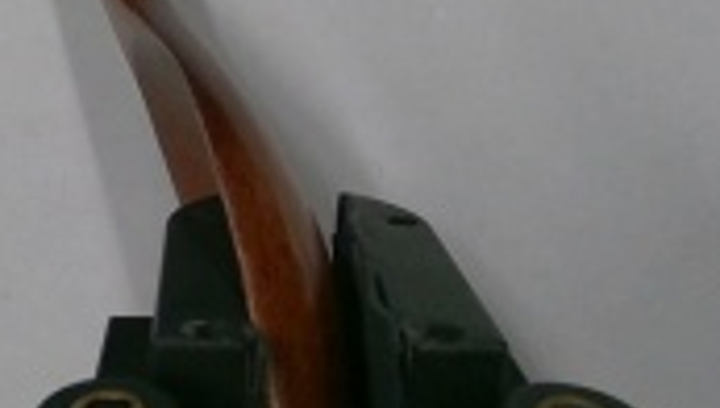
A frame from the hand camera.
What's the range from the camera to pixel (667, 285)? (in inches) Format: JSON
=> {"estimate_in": 4.6}
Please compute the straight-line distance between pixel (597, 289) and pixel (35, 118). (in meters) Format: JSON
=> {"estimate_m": 0.077}
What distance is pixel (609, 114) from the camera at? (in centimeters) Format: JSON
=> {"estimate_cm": 12.4}
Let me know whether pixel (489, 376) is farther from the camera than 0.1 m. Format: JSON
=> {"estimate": false}
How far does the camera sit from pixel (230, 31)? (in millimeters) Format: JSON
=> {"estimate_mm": 127}
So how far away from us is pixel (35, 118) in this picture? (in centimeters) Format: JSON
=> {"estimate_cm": 12.2}
